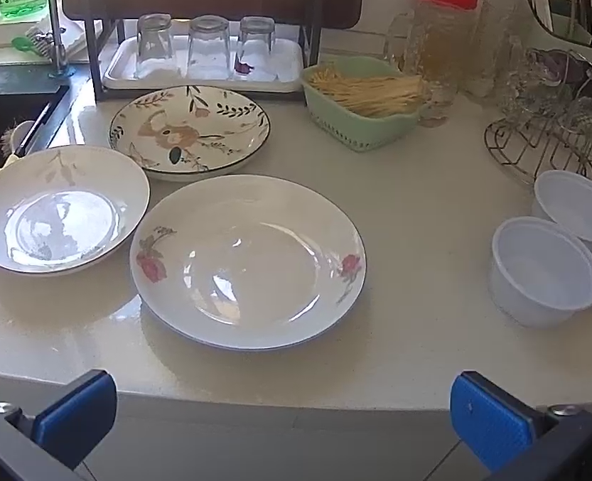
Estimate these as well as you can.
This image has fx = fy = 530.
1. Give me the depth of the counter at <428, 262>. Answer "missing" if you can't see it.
0.515 m
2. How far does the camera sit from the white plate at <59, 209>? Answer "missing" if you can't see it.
0.516 m
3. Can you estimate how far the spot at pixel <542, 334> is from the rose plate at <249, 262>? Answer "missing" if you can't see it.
0.286 m
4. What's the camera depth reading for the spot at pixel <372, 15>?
0.759 m
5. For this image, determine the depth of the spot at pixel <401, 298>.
0.480 m
